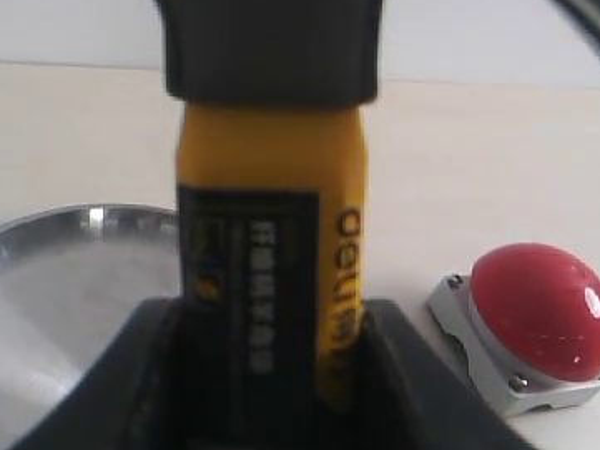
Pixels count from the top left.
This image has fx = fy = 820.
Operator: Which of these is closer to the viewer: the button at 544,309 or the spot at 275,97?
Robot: The spot at 275,97.
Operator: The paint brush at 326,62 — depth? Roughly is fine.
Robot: Paint brush not visible.
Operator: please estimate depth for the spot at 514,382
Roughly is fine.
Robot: About 49 centimeters.
